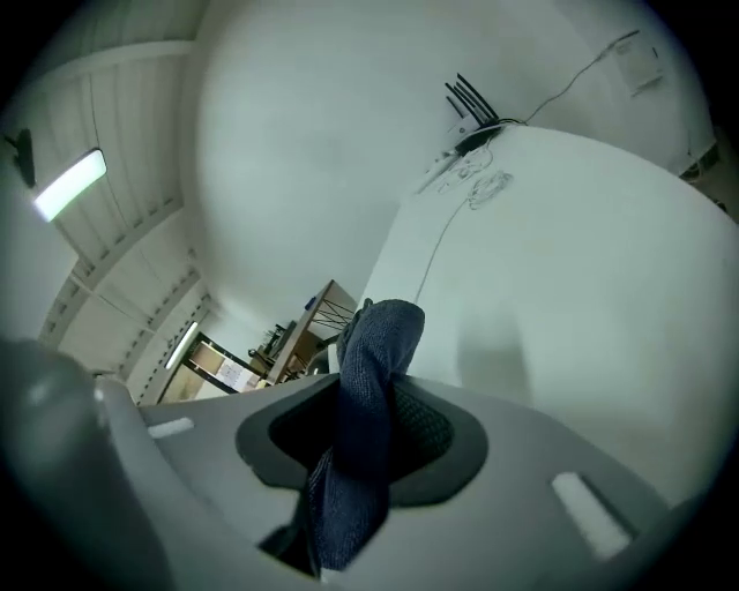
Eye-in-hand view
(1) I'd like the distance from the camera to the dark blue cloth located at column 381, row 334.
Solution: 0.10 m.
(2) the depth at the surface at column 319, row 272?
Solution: 1.51 m.
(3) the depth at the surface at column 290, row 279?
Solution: 1.71 m.
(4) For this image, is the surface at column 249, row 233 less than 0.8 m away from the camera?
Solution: No.
